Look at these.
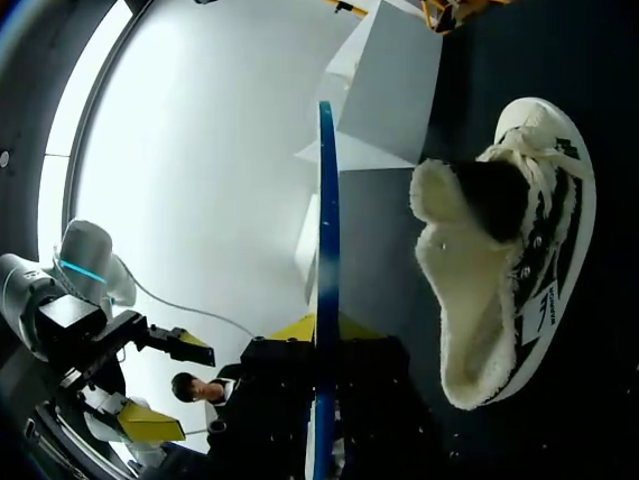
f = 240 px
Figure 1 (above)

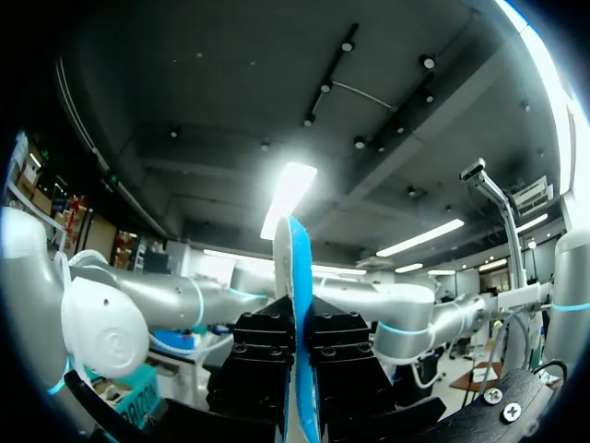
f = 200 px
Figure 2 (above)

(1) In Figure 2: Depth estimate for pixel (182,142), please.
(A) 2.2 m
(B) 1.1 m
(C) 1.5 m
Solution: (A)
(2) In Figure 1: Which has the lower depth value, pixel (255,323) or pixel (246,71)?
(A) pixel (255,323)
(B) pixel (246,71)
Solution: (B)
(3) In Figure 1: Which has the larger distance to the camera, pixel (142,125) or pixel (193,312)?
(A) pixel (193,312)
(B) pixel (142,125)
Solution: (A)
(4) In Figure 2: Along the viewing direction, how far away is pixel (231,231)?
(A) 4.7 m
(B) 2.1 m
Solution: (A)
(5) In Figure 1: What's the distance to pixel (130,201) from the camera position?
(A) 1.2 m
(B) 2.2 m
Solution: (A)
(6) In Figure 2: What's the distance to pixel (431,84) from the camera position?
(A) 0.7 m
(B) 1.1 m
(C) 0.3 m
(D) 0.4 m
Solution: (B)
